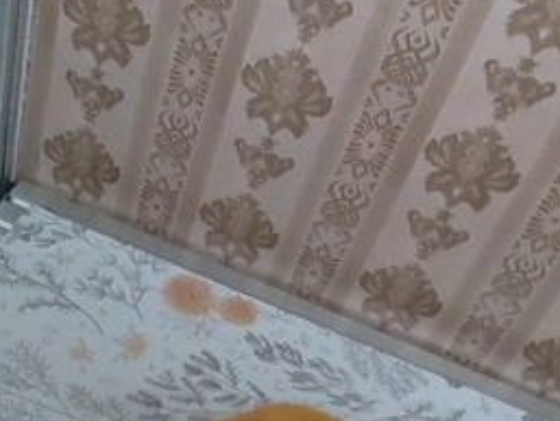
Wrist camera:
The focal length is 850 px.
Question: which one closer to camera, the spot at pixel (46,160) or the spot at pixel (277,393)?
(A) the spot at pixel (46,160)
(B) the spot at pixel (277,393)
Answer: B

Question: Where along the depth axis is the spot at pixel (367,243), counting from the camera?
(A) 431 mm
(B) 667 mm
Answer: B

Question: Tell me the distance from the viewpoint to the spot at pixel (495,389).
(A) 676 mm
(B) 425 mm
Answer: A

Question: Between the spot at pixel (186,206) and the spot at pixel (367,243), how far is it?
(A) 259 mm
(B) 151 mm
Answer: B

Question: Compute the depth of the spot at pixel (412,328) in camera coordinates.
(A) 430 mm
(B) 706 mm
(C) 262 mm
Answer: B

Question: What depth does the camera see the spot at pixel (247,236) at?
(A) 1495 mm
(B) 698 mm
Answer: B

